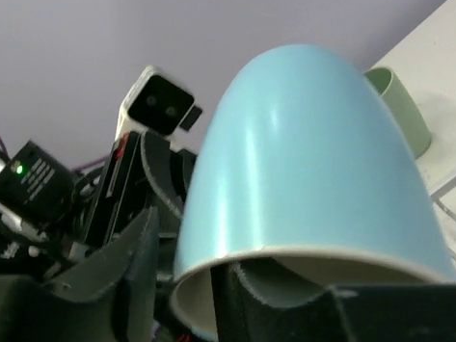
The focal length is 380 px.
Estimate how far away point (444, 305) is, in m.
0.033
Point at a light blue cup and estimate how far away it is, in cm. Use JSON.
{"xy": [306, 181], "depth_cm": 9.7}
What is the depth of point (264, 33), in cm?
67.5
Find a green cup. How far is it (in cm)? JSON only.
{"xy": [398, 93], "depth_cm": 40.7}
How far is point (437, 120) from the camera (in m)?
0.467
